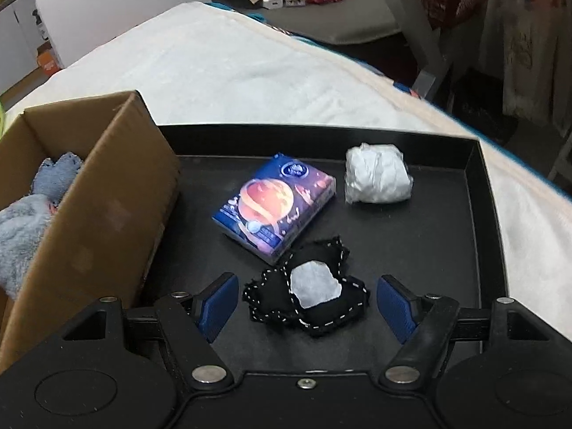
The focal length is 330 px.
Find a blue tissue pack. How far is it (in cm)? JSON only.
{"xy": [274, 210], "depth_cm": 20.6}
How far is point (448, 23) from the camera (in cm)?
45.5
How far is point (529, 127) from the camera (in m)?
0.527
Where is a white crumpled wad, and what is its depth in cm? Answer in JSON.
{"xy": [375, 174], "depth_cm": 20.8}
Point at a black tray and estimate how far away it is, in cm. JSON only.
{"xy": [453, 245], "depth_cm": 20.2}
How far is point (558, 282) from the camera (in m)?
0.164
